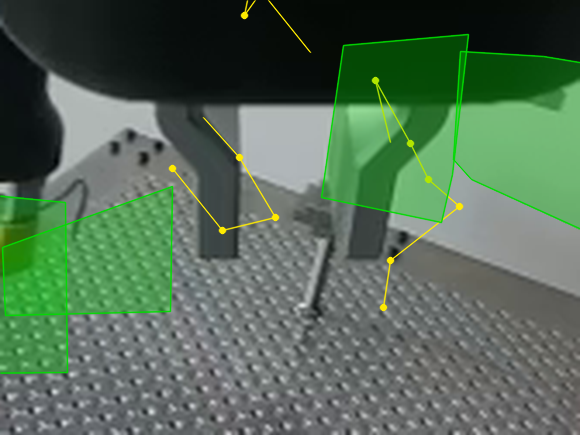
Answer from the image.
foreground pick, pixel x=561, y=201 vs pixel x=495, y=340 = Pixel x=495, y=340
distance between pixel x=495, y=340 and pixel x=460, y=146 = 56.2 centimeters
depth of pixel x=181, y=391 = 69.3 centimeters
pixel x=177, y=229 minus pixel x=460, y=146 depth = -49.0 centimeters
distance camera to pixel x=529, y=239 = 136.9 centimeters
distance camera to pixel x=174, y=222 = 86.3 centimeters
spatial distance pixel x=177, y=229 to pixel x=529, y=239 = 64.9 centimeters
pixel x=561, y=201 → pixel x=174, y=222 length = 63.4 centimeters
